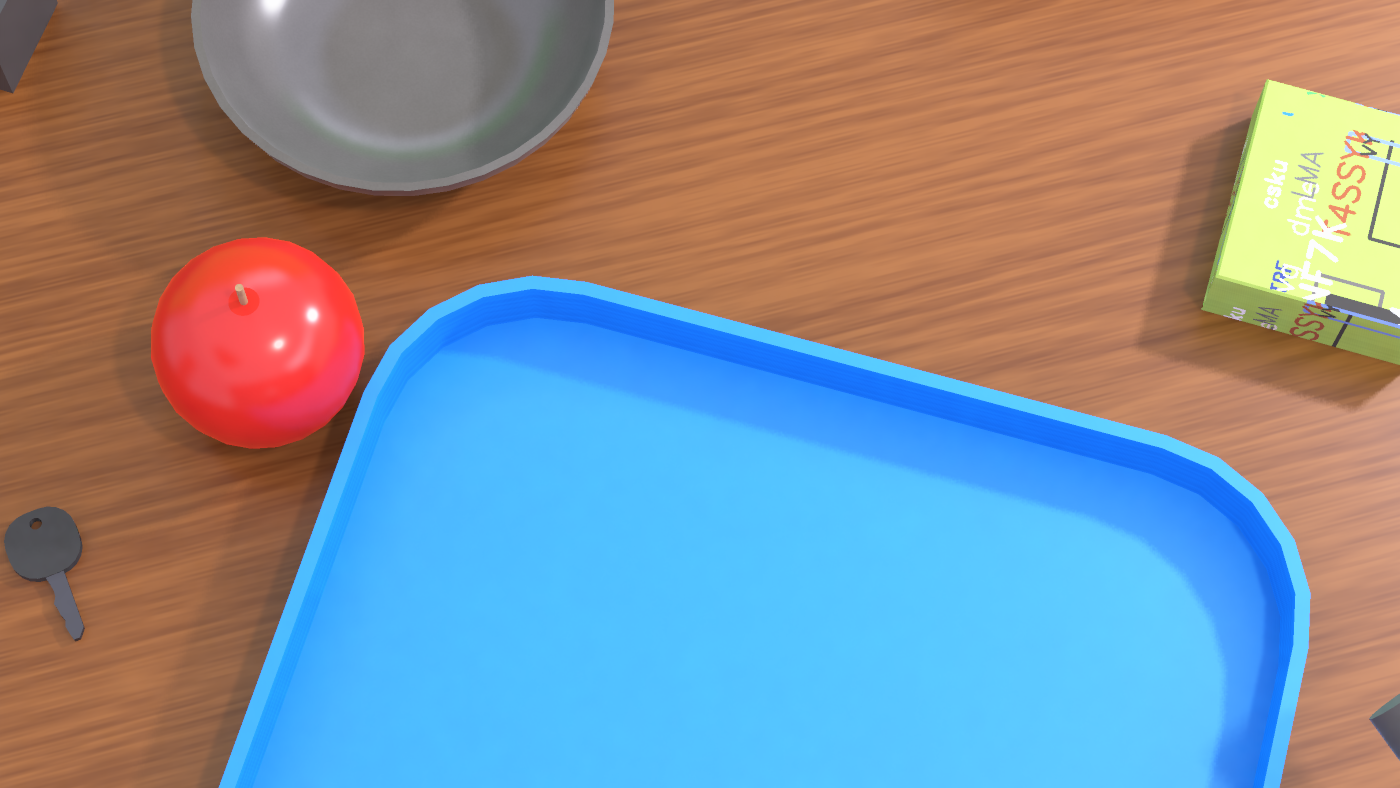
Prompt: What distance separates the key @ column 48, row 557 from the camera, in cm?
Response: 86.5 cm.

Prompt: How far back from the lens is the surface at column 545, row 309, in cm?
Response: 89.2 cm.

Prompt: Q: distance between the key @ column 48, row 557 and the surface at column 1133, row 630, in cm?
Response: 34.7 cm.

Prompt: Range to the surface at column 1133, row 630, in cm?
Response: 85.8 cm.

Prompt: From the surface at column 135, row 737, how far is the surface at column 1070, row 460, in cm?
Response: 31.2 cm.

